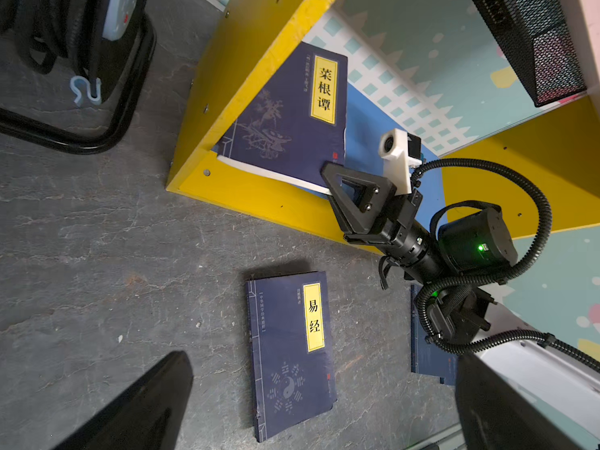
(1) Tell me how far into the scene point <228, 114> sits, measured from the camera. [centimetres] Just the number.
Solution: 21.9
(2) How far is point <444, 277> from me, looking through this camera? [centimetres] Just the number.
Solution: 30.3
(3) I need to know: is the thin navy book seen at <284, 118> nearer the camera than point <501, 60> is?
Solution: Yep.
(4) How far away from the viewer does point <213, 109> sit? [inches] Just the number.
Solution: 9.8
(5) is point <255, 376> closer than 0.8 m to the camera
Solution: Yep.
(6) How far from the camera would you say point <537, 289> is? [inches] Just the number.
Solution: 25.6
